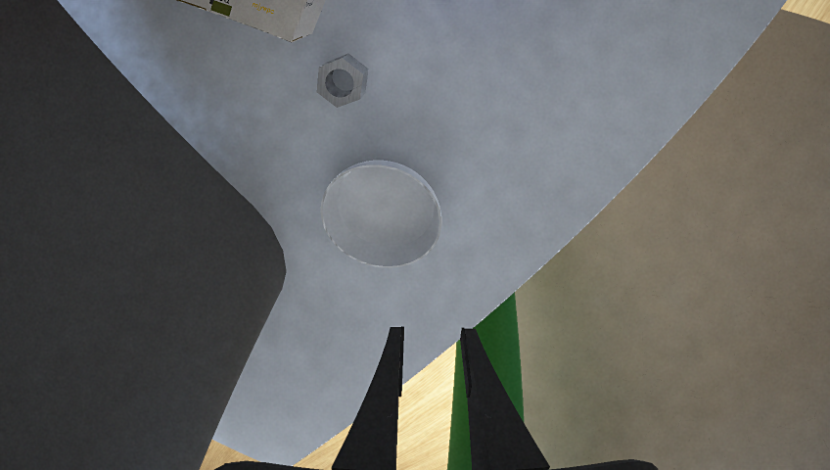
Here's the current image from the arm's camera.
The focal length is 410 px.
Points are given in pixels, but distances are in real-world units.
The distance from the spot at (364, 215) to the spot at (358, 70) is 7.5 centimeters.
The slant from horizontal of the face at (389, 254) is 68°.
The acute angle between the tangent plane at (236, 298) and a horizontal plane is 90°.
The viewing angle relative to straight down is 37°.
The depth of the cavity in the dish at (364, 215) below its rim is 1.2 centimeters.
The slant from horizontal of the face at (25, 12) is 90°.
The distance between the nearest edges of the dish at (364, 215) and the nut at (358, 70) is 2.7 centimeters.
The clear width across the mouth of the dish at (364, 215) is 5.6 centimeters.
